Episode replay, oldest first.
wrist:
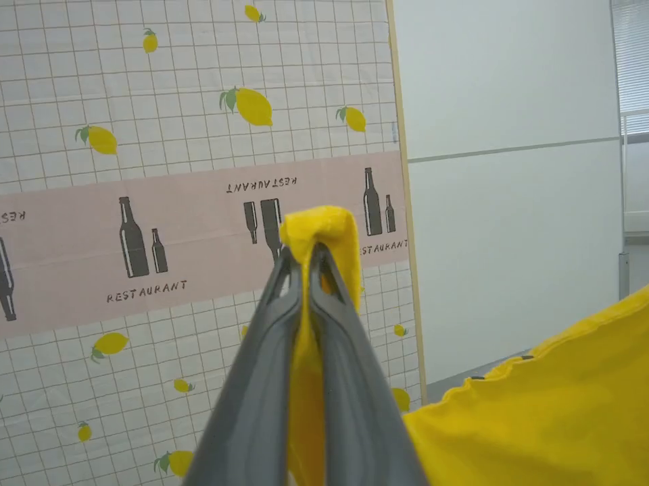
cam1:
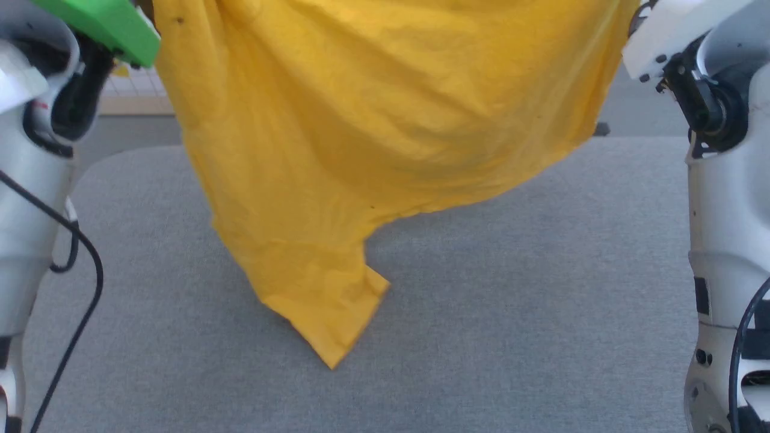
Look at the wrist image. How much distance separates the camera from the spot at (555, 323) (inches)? 56
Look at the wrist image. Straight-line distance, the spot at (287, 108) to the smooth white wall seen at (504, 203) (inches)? 36
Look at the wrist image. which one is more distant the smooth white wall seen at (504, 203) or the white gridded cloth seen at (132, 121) smooth white wall
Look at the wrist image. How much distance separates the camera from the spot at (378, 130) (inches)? 34
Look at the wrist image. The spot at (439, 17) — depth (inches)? 42
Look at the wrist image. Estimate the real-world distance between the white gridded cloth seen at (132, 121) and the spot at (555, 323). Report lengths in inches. 66
